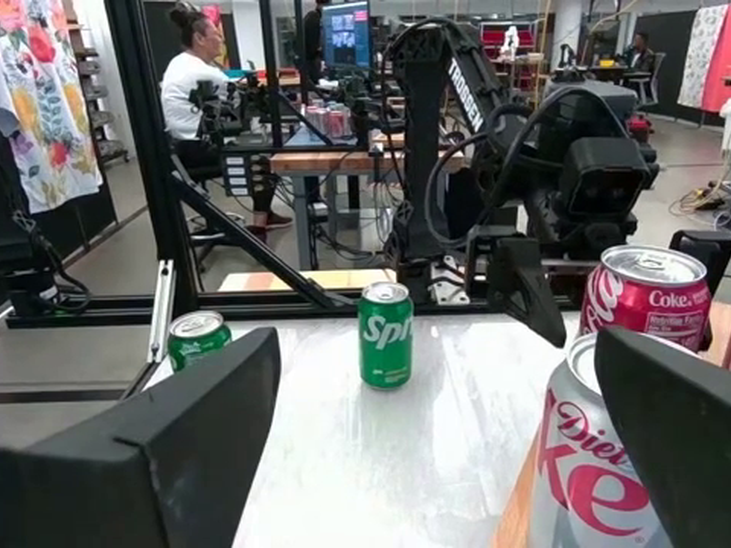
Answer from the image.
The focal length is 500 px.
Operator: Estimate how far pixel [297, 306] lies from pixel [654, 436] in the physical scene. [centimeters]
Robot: 78.0
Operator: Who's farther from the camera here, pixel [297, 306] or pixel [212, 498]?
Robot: pixel [297, 306]
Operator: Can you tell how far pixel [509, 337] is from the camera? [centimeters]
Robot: 73.7
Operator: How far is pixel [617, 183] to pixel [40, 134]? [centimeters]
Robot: 417.2
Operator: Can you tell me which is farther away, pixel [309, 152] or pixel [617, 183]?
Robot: pixel [309, 152]
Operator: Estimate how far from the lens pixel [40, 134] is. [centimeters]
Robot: 357.9
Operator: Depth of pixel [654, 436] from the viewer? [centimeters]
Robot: 8.3
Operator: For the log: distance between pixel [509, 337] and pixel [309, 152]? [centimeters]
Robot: 192.2
